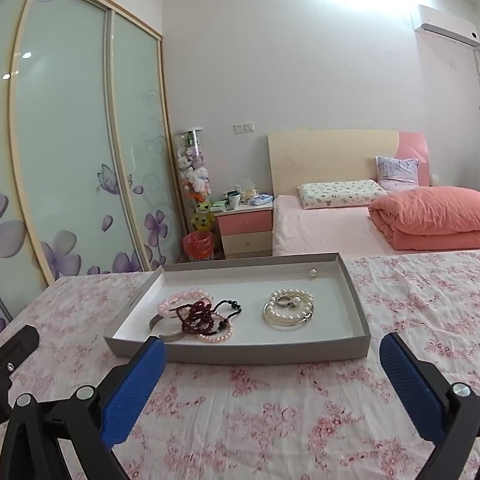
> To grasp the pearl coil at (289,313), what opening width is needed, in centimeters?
6.9 cm
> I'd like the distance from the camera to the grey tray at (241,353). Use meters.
0.260 m
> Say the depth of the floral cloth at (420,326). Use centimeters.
28.8 cm
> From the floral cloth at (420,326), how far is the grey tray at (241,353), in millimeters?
227 mm
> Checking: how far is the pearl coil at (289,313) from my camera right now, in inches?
13.7 in
